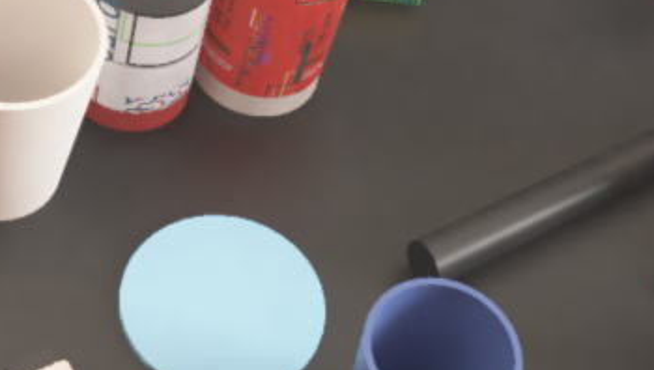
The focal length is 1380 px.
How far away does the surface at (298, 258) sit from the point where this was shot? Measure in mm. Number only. 658
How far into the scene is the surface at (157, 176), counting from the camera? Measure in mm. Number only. 672
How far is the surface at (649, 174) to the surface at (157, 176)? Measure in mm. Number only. 255
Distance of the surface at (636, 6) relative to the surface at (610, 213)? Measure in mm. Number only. 160
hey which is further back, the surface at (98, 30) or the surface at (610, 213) surface at (610, 213)
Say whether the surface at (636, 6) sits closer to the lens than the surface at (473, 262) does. Nope.
